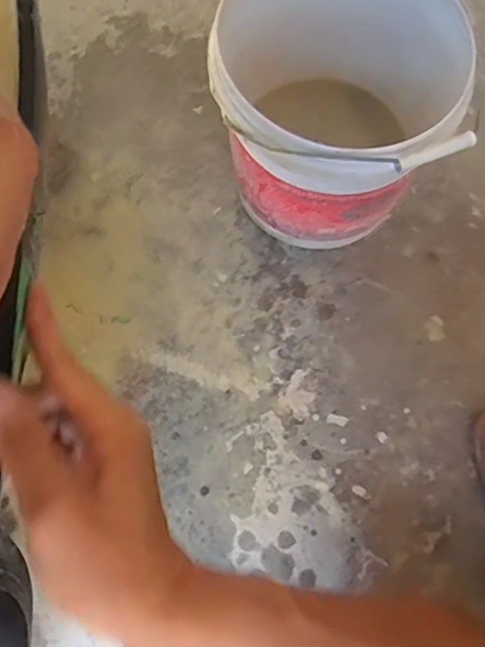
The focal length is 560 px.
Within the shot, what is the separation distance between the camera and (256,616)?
272 mm

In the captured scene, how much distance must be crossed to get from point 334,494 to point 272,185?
36.4 centimetres

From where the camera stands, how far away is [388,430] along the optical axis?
0.682 meters

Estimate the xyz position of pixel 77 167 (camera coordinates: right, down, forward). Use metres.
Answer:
(-0.240, -0.228, 0.798)

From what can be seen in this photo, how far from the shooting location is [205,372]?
706mm

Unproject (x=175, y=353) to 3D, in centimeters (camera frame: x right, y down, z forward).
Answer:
(-8.4, 3.8, 71.2)

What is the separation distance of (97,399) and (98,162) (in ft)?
2.004

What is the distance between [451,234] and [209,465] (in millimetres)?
440

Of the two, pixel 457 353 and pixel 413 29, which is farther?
pixel 457 353

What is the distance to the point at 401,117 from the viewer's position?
0.710m

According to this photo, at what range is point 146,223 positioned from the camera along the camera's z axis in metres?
0.770

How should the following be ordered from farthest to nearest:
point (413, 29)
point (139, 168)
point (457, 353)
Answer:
point (139, 168) → point (457, 353) → point (413, 29)

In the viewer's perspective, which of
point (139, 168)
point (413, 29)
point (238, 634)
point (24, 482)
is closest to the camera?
point (24, 482)

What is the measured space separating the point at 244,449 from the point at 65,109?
562 mm

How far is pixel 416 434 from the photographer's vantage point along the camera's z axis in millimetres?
681

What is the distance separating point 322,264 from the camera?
2.420 ft

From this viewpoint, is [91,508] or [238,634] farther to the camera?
[238,634]

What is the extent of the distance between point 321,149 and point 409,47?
0.817ft

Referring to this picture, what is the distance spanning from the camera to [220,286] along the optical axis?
734 mm

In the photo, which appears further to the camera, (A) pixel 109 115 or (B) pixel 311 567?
(A) pixel 109 115

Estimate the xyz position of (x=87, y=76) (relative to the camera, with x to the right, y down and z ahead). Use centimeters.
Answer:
(-23.8, -38.0, 83.2)

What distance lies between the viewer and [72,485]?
24.4 centimetres

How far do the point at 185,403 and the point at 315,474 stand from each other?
17.7 cm
